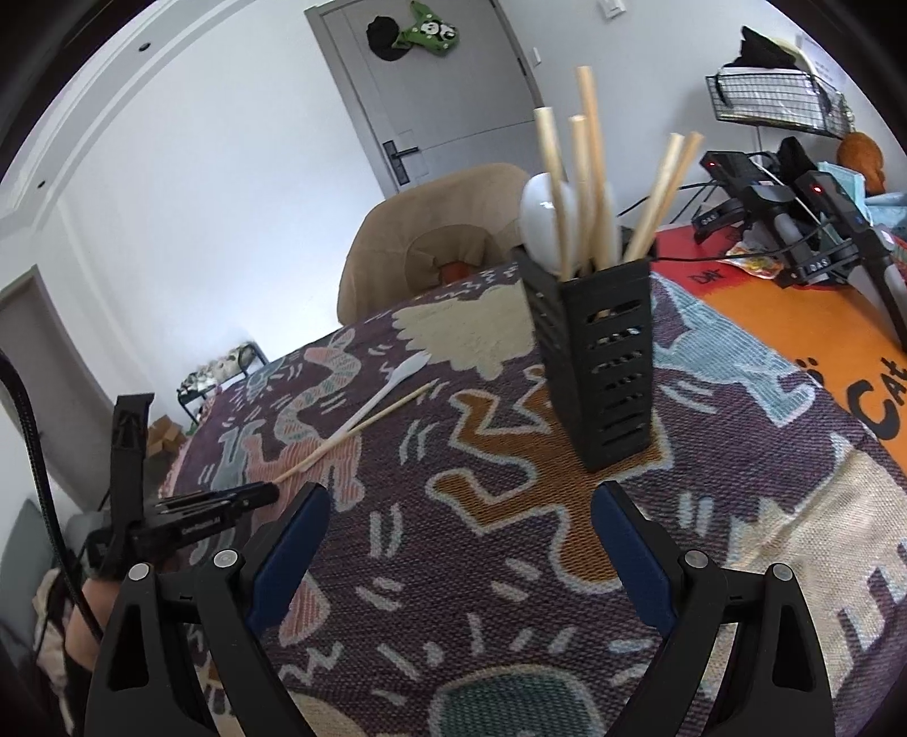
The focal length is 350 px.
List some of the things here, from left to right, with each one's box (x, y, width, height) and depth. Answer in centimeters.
1. white spoon: [328, 351, 103, 89]; 36.1 cm
2. brown chair: [337, 164, 192, 161]; 69.3 cm
3. black utensil holder: [514, 246, 139, 226]; 14.2 cm
4. white spoon: [519, 173, 61, 103]; 13.2 cm
5. wooden chopstick: [535, 108, 38, 174]; 8.3 cm
6. wooden chopstick: [570, 115, 25, 161]; 10.0 cm
7. wooden chopstick: [577, 66, 42, 204]; 12.5 cm
8. wooden chopstick: [624, 133, 60, 129]; 12.0 cm

